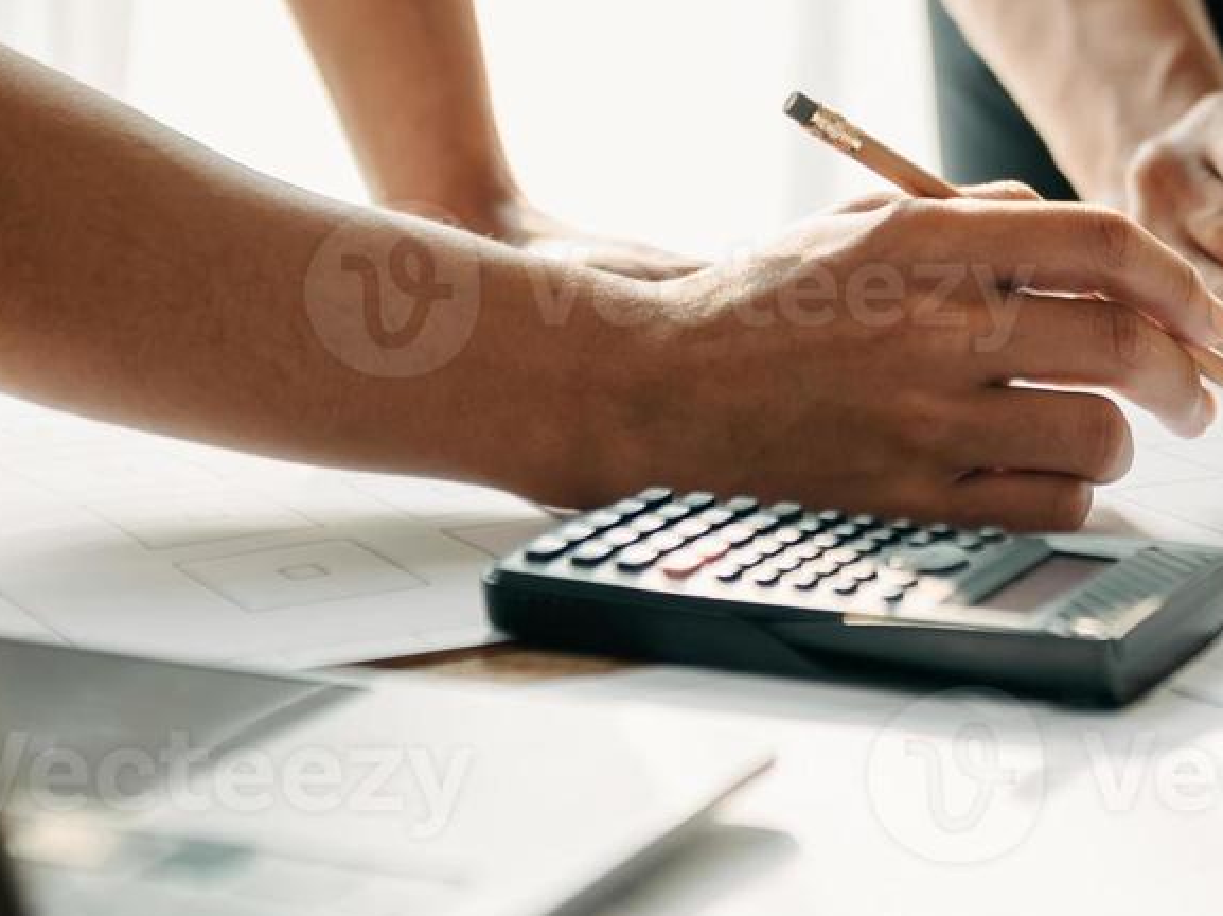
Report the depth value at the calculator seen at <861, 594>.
72.5 cm.
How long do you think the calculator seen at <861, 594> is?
15.1 cm.
